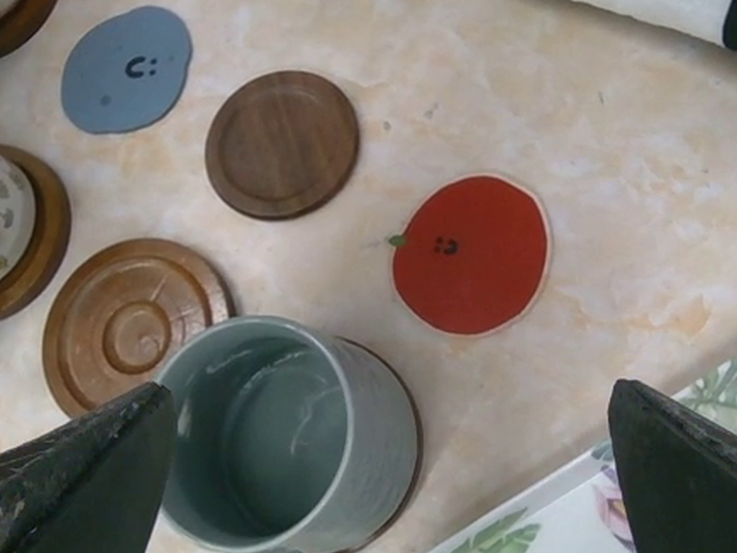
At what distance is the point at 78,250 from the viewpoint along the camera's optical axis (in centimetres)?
43.4

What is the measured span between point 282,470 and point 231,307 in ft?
0.296

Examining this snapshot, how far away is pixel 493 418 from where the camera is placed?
13.93 inches

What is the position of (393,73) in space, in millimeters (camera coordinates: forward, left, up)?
(417, -15, 114)

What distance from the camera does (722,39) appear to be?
34.1 cm

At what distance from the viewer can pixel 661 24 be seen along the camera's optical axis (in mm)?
360

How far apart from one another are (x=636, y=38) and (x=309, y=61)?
18.3 cm

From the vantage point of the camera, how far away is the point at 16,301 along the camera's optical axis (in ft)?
1.391

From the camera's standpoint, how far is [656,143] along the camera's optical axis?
37.1 cm

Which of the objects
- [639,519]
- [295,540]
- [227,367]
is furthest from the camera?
[227,367]

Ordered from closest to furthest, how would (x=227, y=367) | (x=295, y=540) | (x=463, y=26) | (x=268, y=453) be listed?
(x=295, y=540), (x=227, y=367), (x=268, y=453), (x=463, y=26)

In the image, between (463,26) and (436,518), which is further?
(463,26)

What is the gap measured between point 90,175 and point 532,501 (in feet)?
1.024

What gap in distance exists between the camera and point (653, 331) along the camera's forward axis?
34.7 cm

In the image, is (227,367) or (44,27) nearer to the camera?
(227,367)

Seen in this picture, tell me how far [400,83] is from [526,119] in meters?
0.074

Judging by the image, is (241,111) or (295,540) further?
(241,111)

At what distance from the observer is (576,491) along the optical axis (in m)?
0.331

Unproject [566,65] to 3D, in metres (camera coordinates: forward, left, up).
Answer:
(0.394, -0.108, 0.114)

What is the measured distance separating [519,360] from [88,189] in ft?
0.888

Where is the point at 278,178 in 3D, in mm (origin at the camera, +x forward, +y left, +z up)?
(410, 49, 53)

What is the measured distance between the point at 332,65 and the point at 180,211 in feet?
0.397

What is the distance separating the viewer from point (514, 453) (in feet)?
1.140
